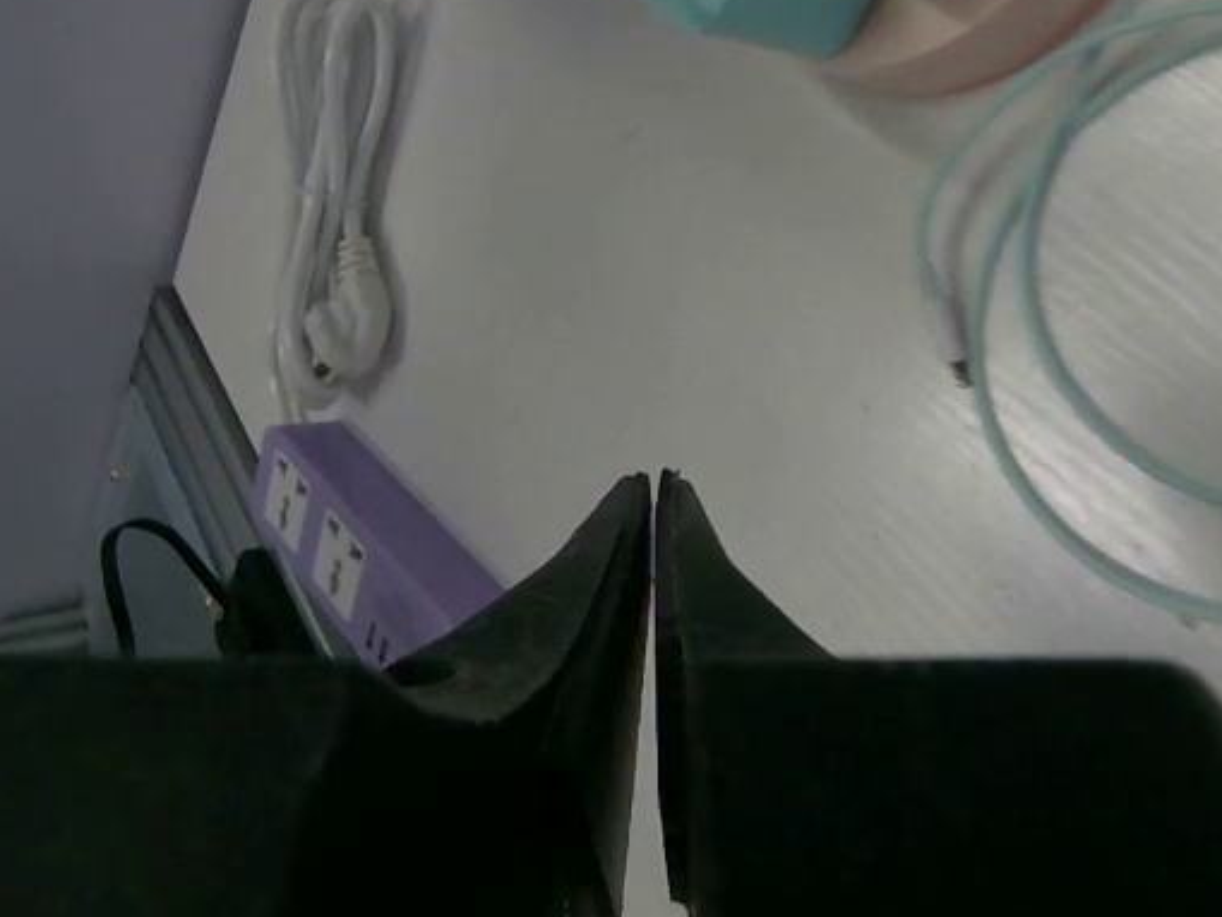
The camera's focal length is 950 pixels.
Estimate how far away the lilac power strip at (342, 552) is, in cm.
39.8
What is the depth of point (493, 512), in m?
0.353
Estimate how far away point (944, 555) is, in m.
0.230
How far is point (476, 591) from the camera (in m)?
0.345
